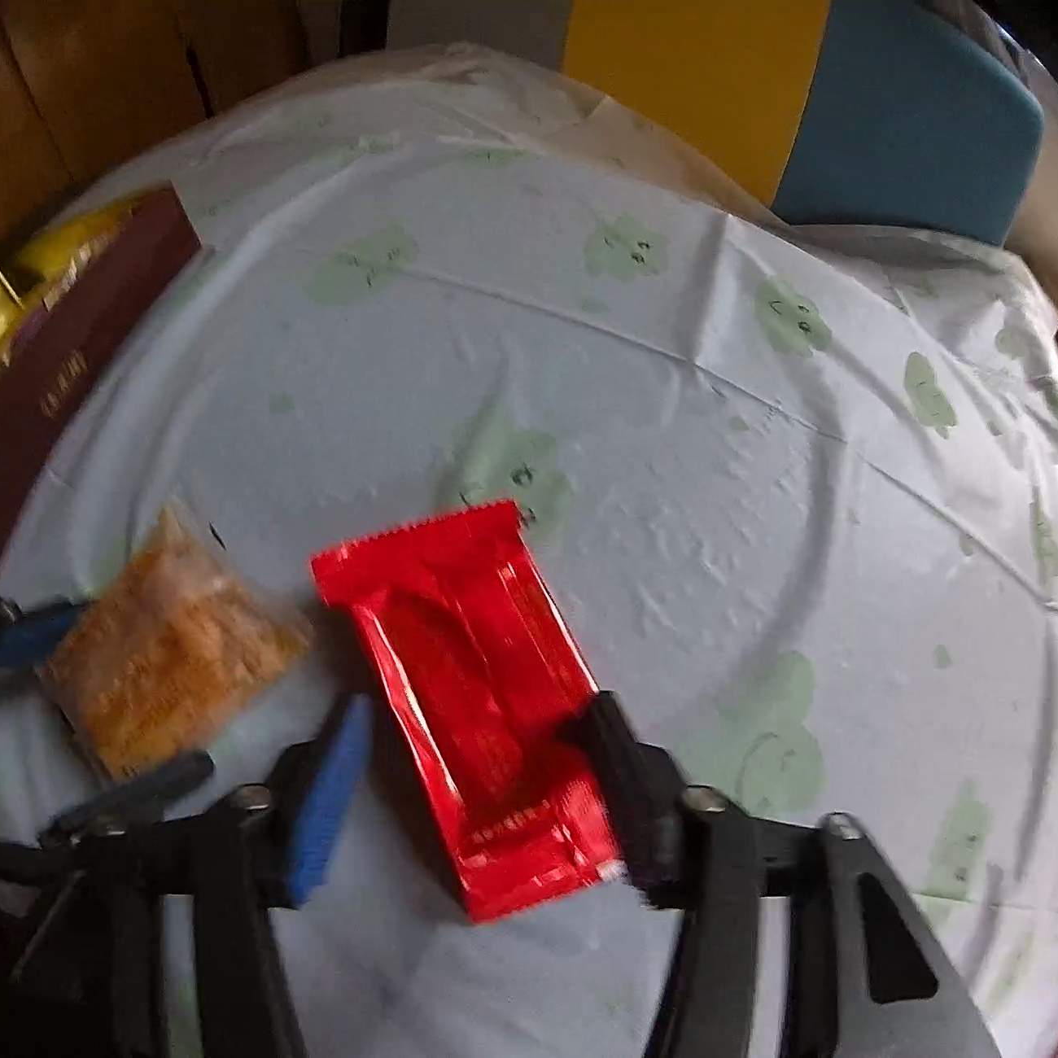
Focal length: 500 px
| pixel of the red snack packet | column 470, row 676 |
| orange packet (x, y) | column 177, row 652 |
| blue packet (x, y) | no blue packet in this image |
